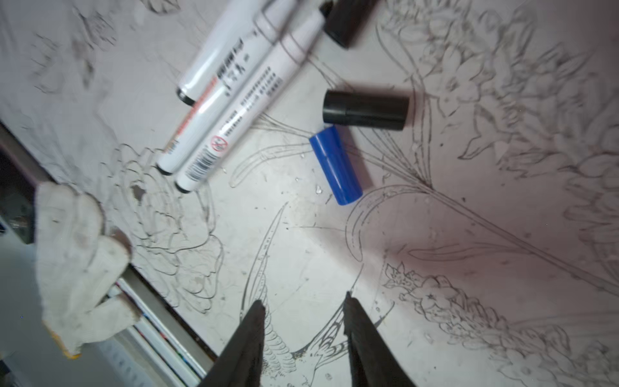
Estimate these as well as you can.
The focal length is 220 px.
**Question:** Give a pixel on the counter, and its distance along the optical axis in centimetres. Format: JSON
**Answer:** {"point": [469, 218], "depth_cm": 9.7}

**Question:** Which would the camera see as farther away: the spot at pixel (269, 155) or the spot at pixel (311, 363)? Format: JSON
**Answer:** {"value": "spot at pixel (311, 363)"}

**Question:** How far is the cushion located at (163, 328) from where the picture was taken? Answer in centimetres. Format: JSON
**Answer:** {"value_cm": null}

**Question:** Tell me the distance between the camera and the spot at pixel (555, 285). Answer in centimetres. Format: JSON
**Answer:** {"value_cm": 9.2}

